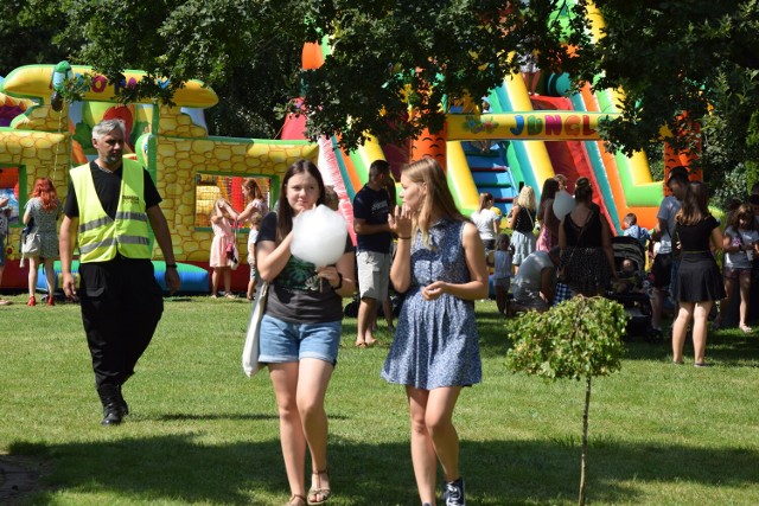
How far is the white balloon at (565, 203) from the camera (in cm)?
1488.3
